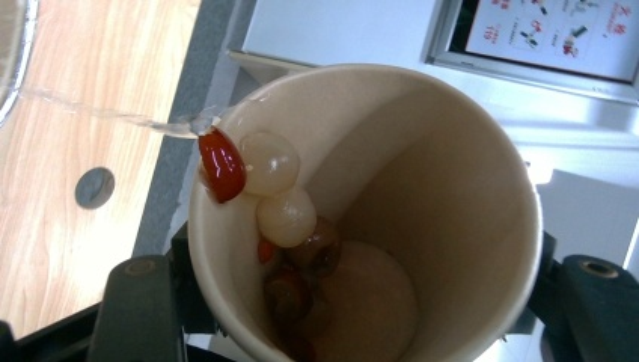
The surface at 166,79 vs the surface at 419,165: how much deeper into the scene is the first, in m? Answer: 0.31 meters.
Measure the straight-line distance from the surface at 228,46 to the surface at 410,76. Use m. Answer: 1.63 meters.
Is the surface at 258,20 more remote from the camera than the surface at 410,76? Answer: Yep.
Depth reading at the surface at 228,46, in m? Answer: 1.53 meters.
What's the depth of the surface at 385,61 in this frame, in m? Answer: 1.39 meters.
